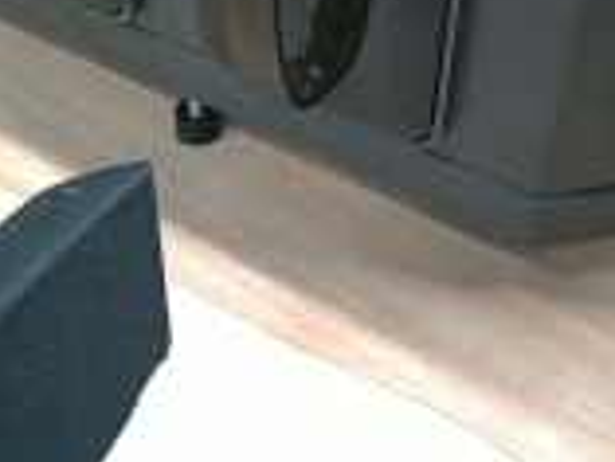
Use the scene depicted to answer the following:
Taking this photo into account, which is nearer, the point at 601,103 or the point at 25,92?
the point at 601,103

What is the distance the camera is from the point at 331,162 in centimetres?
29.4

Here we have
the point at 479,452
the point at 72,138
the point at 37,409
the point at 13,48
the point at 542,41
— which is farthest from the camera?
the point at 13,48

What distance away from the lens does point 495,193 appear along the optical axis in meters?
0.232

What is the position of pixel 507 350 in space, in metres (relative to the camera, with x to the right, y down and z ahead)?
(0.058, 0.034, 0.242)

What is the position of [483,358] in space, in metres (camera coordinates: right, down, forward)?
(0.051, 0.036, 0.241)

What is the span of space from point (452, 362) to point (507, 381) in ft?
0.053

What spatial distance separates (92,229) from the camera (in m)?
0.087

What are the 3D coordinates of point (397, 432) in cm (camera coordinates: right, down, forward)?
(2.5, 5.3, 22.8)

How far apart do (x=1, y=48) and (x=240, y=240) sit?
0.136 m

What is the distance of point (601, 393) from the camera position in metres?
0.232

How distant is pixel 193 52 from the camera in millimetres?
271

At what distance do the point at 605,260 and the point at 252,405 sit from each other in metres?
0.117

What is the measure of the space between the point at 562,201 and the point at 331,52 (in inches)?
2.92

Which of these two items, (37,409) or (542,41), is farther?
(542,41)

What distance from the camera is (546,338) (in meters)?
0.244

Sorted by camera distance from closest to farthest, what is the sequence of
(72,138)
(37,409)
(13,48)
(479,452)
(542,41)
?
1. (37,409)
2. (542,41)
3. (479,452)
4. (72,138)
5. (13,48)

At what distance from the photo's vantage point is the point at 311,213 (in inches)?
10.98

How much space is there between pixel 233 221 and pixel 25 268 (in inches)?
7.86

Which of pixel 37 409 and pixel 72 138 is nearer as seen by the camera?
pixel 37 409

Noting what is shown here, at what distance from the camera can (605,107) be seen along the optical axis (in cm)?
20.3

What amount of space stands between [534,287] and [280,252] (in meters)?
0.079

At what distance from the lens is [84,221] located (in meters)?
0.087
